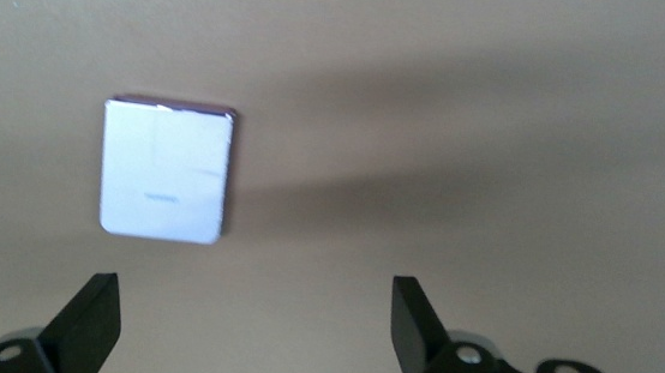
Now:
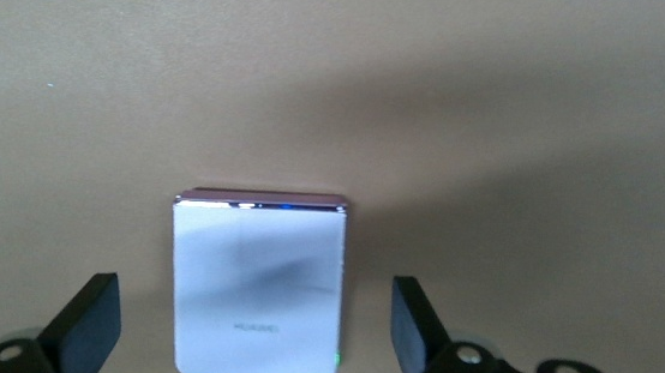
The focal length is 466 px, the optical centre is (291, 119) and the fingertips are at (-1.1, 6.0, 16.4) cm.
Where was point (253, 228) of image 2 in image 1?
[164, 124]
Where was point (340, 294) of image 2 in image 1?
[225, 178]
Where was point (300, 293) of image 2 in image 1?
[196, 174]
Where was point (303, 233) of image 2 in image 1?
[200, 131]
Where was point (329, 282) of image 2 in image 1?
[217, 168]
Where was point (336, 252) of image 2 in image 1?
[224, 147]
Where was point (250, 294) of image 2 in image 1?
[159, 172]
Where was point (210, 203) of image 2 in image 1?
[135, 105]
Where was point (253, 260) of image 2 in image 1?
[163, 148]
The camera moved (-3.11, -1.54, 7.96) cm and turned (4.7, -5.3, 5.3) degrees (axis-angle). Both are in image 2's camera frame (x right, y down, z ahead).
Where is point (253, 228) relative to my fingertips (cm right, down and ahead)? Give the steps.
In image 1: (164, 124)
Lens distortion: small
Corrected for the turn = (164, 124) rotated by (-4.7, 5.3, -5.3) degrees = (211, 171)
Shift in y = 171 - 228 = -57 px
Pixels from centre = 171 - 119 = 52 px
Depth = (focal length × move down - pixels from centre × move ahead) / shift = (466 × (-1.54) - 52 × 7.96) / (-57) = (-717.64 - 413.92) / (-57) = -1131.56 / (-57) = 19.9 cm
Right of the camera = (x - centre x) × depth / focal length = (253 - 291) × 19.9 / 466 = -1.6 cm
Down from the camera = (y - centre y) × depth / focal length = (228 - 119) × 19.9 / 466 = 4.7 cm
From the fingertips = (right, down, depth) - fingertips = (-1.6, 4.7, 19.9) - (-1.1, 6.0, 16.4) = (-0.5, -1.3, 3.5) cm
Between the fingers? no
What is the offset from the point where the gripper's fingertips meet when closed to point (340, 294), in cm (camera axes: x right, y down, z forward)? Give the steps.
In image 1: (225, 178)
Lens distortion: small
Corrected for the turn = (225, 178) rotated by (-4.7, 5.3, -5.3) degrees = (275, 221)
Shift in y = 221 - 294 = -73 px
Pixels from centre = 221 - 119 = 102 px
Depth = (focal length × move down - pixels from centre × move ahead) / shift = (466 × (-1.54) - 102 × 7.96) / (-73) = (-717.64 - 811.92) / (-73) = -1529.56 / (-73) = 21.0 cm
Right of the camera = (x - centre x) × depth / focal length = (340 - 291) × 21.0 / 466 = 2.2 cm
Down from the camera = (y - centre y) × depth / focal length = (294 - 119) × 21.0 / 466 = 7.9 cm
From the fingertips = (right, down, depth) - fingertips = (2.2, 7.9, 21.0) - (-1.1, 6.0, 16.4) = (3.3, 1.9, 4.6) cm
Between the fingers? no
